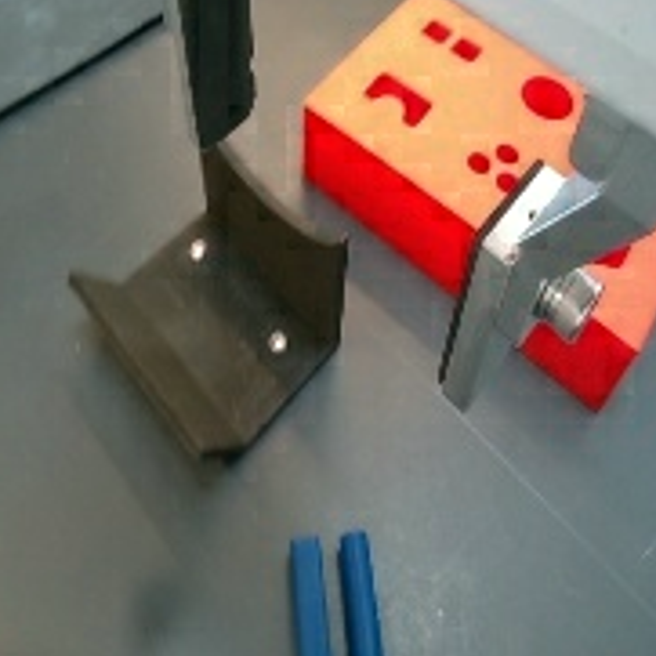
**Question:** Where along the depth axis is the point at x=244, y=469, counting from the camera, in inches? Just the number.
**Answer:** 12.2

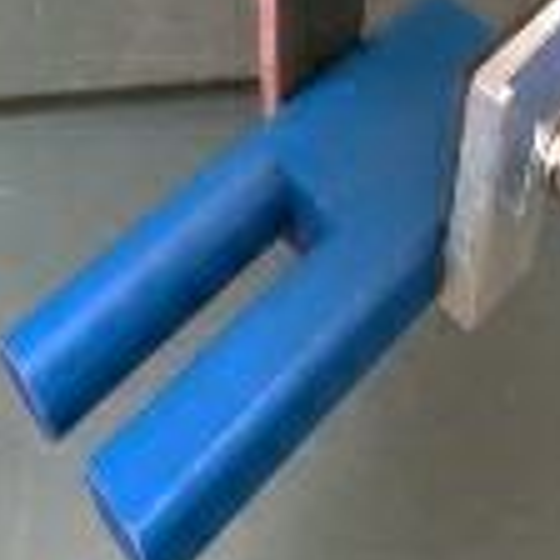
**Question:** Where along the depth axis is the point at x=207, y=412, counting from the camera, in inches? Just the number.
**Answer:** 4.8

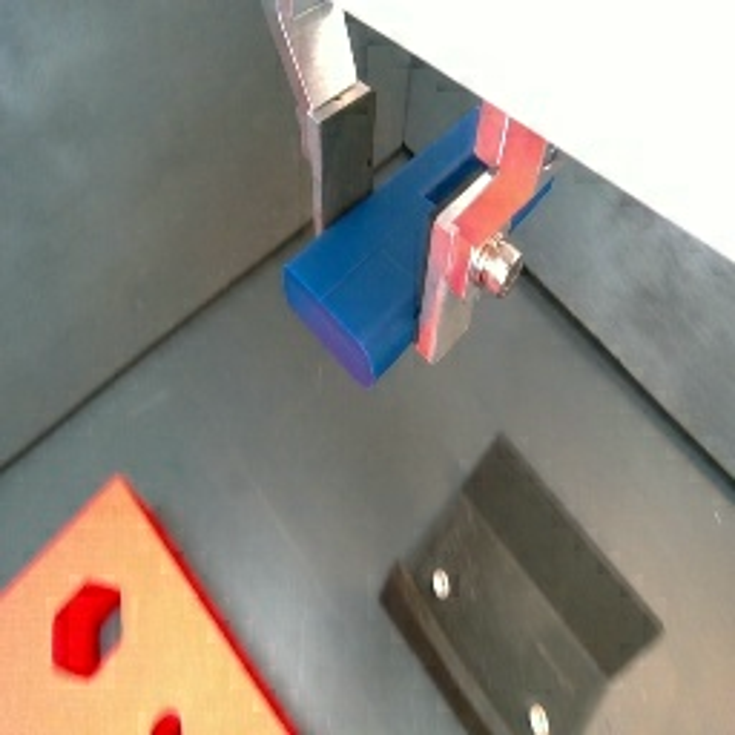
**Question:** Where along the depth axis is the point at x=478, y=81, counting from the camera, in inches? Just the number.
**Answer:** 3.1

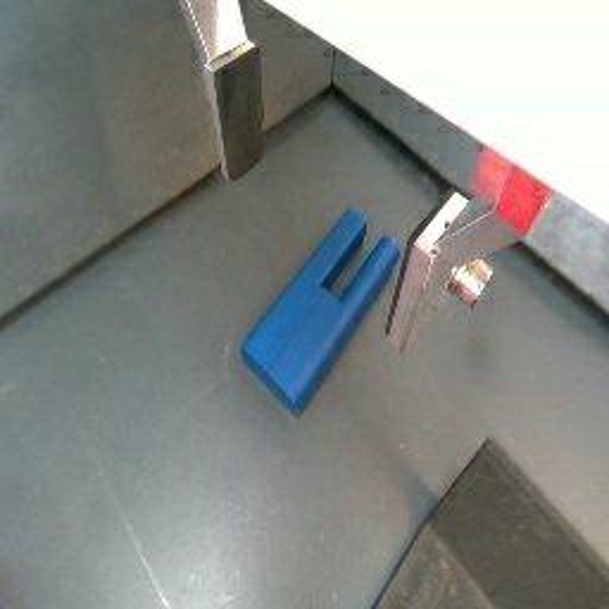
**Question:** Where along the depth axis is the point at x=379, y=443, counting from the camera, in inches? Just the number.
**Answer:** 7.4

